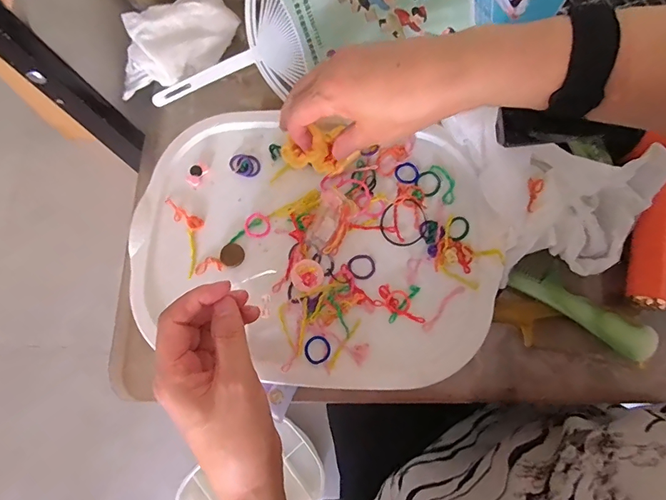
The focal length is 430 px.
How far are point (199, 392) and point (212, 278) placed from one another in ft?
0.43

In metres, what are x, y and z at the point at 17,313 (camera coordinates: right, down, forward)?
(-0.963, 0.193, 1.299)

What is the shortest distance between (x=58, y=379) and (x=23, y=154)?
76.3cm

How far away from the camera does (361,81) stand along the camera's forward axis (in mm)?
278

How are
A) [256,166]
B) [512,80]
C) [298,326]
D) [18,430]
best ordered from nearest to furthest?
[512,80]
[298,326]
[256,166]
[18,430]

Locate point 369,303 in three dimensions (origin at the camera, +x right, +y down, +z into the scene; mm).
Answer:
(31, 45, 359)

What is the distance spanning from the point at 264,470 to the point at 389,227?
215 mm

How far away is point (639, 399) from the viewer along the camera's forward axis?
0.35 metres

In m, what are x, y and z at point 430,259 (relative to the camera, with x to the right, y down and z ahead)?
(0.084, 0.008, 0.369)

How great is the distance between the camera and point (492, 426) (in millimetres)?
452

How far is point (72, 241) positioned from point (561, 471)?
5.344 ft

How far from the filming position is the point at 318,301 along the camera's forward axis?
36.0 centimetres

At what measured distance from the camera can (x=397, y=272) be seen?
36.9 centimetres

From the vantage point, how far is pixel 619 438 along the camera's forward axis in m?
0.26

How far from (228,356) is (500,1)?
14.56 inches

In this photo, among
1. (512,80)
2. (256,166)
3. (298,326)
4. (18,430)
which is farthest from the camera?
(18,430)

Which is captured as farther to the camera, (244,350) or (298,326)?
(298,326)

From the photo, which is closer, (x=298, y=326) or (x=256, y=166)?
(x=298, y=326)

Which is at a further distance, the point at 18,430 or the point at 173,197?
the point at 18,430

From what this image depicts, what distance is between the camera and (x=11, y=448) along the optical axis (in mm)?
1127

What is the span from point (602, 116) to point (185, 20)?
383 mm

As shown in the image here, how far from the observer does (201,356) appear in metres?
0.29

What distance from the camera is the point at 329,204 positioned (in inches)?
14.72
